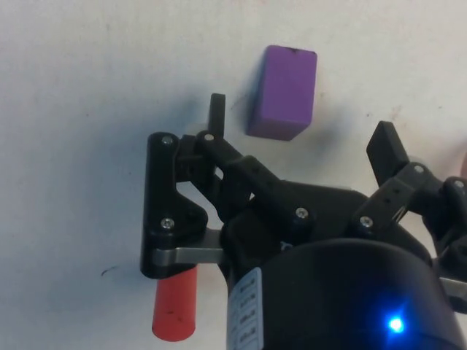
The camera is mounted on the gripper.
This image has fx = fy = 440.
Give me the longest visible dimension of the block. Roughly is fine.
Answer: 56 mm.
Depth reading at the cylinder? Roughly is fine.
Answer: 292 mm.
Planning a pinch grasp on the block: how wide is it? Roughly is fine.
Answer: 32 mm.
